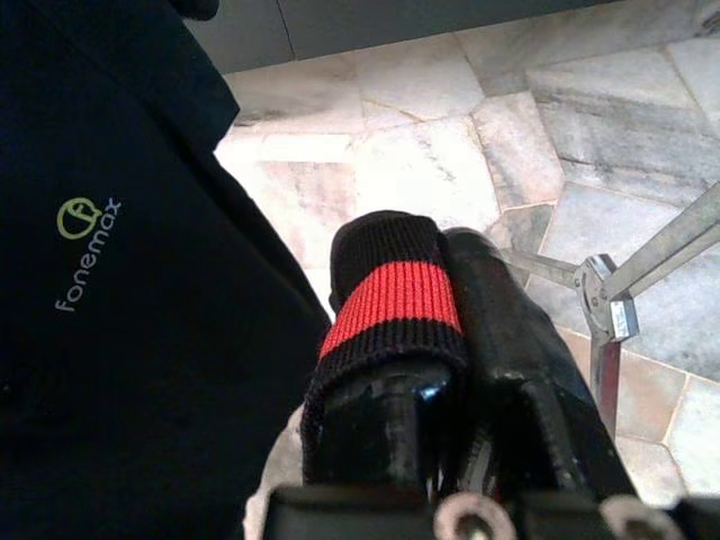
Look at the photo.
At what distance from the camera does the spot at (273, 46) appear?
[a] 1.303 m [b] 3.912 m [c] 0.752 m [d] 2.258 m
[c]
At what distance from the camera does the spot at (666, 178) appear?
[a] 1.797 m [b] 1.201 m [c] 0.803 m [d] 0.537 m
[c]
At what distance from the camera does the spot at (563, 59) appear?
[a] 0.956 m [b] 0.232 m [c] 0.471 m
[a]
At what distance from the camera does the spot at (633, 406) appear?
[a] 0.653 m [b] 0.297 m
[a]
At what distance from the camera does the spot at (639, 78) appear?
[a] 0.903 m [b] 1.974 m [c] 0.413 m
[a]
